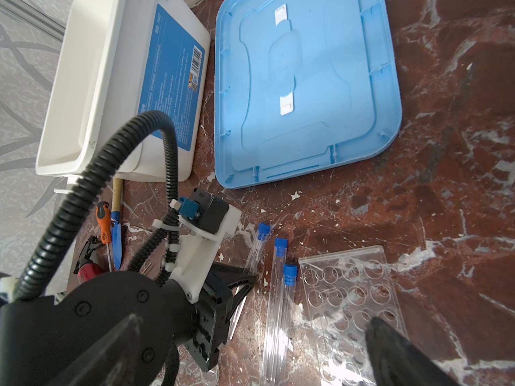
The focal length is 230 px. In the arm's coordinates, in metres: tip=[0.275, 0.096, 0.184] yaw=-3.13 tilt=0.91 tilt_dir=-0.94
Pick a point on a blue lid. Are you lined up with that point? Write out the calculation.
Blue lid: at (305, 68)
Going straight down, the gripper lands at: (348, 283)
Error right in the picture: about -0.026 m
Error up in the picture: about 0.250 m
Picture right, in the arm's axes = (cos(yaw), sin(yaw)) = (cos(-3.13), sin(-3.13)) = (-1.000, -0.012)
Picture up, in the arm's axes = (-sin(yaw), cos(yaw)) = (0.012, -1.000)
Move = error right * picture right + error up * picture up = -0.026 * (-1.000, -0.012) + 0.250 * (0.012, -1.000) = (0.029, -0.250) m
Target = tip + move = (0.275, 0.096) + (0.029, -0.250) = (0.304, -0.154) m
Length of the move = sqrt(0.029^2 + (-0.250)^2) = 0.252 m
Lined up (within 0.02 m)? 0.252 >= 0.02, so no
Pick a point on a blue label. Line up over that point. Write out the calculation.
Blue label: at (175, 54)
Going straight down, the gripper lands at: (348, 283)
Error right in the picture: about -0.213 m
Error up in the picture: about 0.321 m
Picture right, in the arm's axes = (cos(yaw), sin(yaw)) = (cos(-3.13), sin(-3.13)) = (-1.000, -0.012)
Picture up, in the arm's axes = (-sin(yaw), cos(yaw)) = (0.012, -1.000)
Move = error right * picture right + error up * picture up = -0.213 * (-1.000, -0.012) + 0.321 * (0.012, -1.000) = (0.217, -0.318) m
Target = tip + move = (0.275, 0.096) + (0.217, -0.318) = (0.492, -0.222) m
Length of the move = sqrt(0.217^2 + (-0.318)^2) = 0.385 m
Lined up before moving (within 0.02 m)? 0.385 >= 0.02, so no
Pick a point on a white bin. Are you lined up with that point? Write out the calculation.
White bin: at (133, 60)
Going straight down, the gripper lands at: (348, 283)
Error right in the picture: about -0.216 m
Error up in the picture: about 0.269 m
Picture right, in the arm's axes = (cos(yaw), sin(yaw)) = (cos(-3.13), sin(-3.13)) = (-1.000, -0.012)
Picture up, in the arm's axes = (-sin(yaw), cos(yaw)) = (0.012, -1.000)
Move = error right * picture right + error up * picture up = -0.216 * (-1.000, -0.012) + 0.269 * (0.012, -1.000) = (0.219, -0.266) m
Target = tip + move = (0.275, 0.096) + (0.219, -0.266) = (0.494, -0.170) m
Length of the move = sqrt(0.219^2 + (-0.266)^2) = 0.345 m
Lined up (within 0.02 m)? 0.345 >= 0.02, so no
